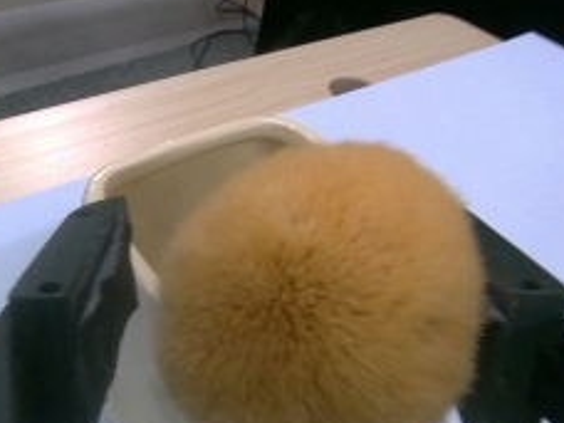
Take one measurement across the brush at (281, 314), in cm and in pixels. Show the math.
Actual span: about 3.3 cm
Opposite edges: (162, 314), (481, 314)
Apparent span = 481 - 162 = 319 px
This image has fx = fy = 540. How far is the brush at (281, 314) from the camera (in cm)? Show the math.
Depth = focal length * actual span / apparent span = 540 * 3.3 / 319 = 5.6 cm
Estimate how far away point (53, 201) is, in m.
0.289
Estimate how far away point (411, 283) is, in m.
0.054
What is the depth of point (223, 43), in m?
1.931
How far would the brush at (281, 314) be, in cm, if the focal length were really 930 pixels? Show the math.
Depth = focal length * actual span / apparent span = 930 * 3.3 / 319 = 9.6 cm
